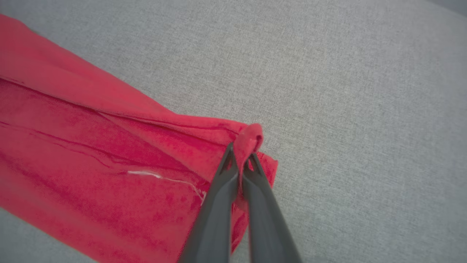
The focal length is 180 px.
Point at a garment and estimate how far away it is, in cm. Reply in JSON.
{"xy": [109, 160], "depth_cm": 14.9}
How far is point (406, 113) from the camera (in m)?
0.17
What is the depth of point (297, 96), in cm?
16.8
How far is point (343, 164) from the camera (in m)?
0.15
